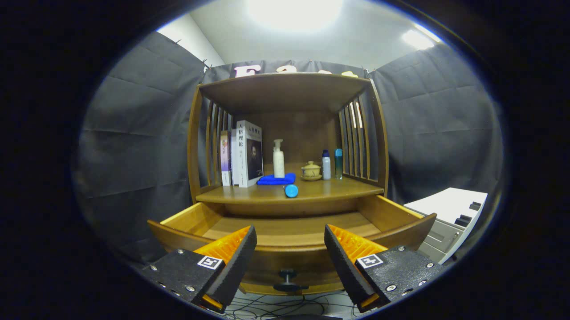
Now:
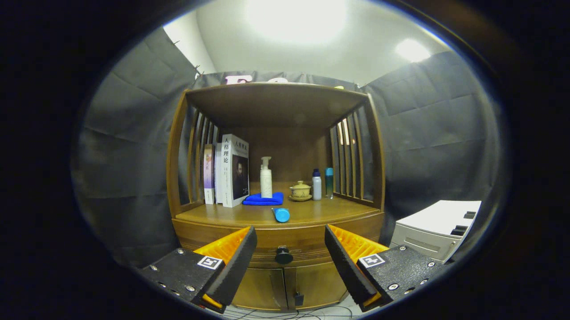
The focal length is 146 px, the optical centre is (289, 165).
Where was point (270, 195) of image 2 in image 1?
[282, 175]
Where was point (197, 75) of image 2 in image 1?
[206, 69]
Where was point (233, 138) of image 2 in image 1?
[246, 124]
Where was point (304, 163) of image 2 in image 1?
[315, 144]
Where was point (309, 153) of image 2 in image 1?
[319, 136]
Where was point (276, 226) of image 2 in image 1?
[286, 202]
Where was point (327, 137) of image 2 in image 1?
[336, 120]
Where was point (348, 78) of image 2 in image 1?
[357, 64]
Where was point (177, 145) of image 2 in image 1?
[195, 133]
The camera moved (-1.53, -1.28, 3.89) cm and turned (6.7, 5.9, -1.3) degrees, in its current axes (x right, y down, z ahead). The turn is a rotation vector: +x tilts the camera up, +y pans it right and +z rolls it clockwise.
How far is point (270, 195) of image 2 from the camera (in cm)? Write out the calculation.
In image 1: (282, 175)
Lens distortion: small
Without the rotation = (282, 175) rotated by (-6.7, -5.9, 1.3) degrees = (266, 192)
Parallax in x = 266 - 270 = -4 px, too small to triangulate
Depth by eye ~ 52.6 cm
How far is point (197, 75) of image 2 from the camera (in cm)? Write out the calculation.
In image 1: (206, 69)
Lens distortion: too large to triangulate
Depth by eye ~ 90.6 cm
